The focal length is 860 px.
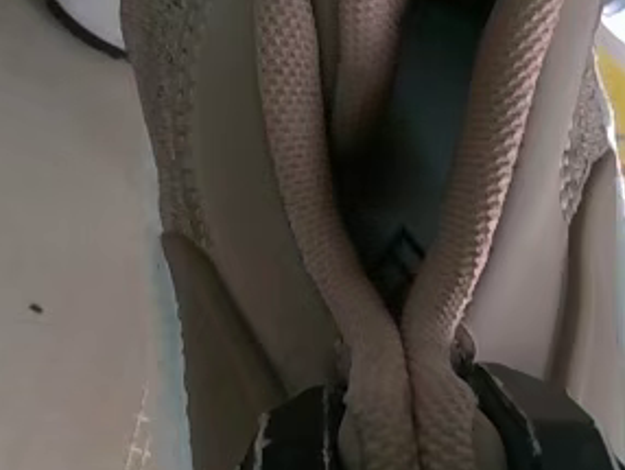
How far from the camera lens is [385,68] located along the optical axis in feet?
0.289

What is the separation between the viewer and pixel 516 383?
0.079 meters

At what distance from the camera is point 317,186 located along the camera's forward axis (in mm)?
87

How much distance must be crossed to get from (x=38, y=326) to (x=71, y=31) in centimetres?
15.4

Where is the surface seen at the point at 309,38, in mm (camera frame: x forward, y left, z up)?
(85, 0, 19)

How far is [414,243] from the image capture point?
0.311ft

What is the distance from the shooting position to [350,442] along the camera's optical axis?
74 millimetres

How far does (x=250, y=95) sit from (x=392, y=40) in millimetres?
16

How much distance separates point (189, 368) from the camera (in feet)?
0.384

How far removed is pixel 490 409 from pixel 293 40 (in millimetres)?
40

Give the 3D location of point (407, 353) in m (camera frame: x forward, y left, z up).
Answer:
(0.080, -0.009, -0.011)

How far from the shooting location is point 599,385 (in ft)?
0.385

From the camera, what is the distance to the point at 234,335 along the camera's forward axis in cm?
10.7

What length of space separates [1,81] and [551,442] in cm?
36.3

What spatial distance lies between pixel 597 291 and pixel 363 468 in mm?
57

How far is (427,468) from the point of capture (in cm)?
7.3

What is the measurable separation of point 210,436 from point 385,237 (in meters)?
0.039

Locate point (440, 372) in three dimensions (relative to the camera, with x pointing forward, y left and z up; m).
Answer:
(0.077, -0.012, -0.013)
